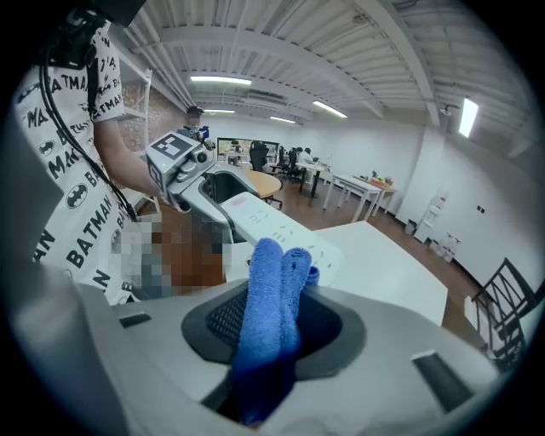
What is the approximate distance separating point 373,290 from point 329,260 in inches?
15.77

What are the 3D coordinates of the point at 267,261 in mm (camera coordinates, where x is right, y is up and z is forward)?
(-4, -26, 73)

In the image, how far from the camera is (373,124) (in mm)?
2735

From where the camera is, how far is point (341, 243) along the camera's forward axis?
507 millimetres

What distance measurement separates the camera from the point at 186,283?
2.994 feet

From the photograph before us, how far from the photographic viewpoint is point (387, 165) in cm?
270.1

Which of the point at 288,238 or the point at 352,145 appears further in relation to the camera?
the point at 352,145

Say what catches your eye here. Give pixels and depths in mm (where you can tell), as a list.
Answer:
- cloth (271, 313): 55 mm
- strip (277, 228)

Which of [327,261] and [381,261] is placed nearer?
[327,261]

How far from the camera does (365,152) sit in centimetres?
316.2

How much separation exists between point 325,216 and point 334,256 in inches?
98.61

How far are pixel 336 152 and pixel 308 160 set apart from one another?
4.851 feet

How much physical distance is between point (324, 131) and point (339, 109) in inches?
46.80

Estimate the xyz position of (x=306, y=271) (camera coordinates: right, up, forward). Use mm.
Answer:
(19, -32, 72)

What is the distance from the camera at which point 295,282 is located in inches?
2.70

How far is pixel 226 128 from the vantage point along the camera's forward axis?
4.57m

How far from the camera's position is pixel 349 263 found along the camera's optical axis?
1.350ft

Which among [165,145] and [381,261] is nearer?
[165,145]
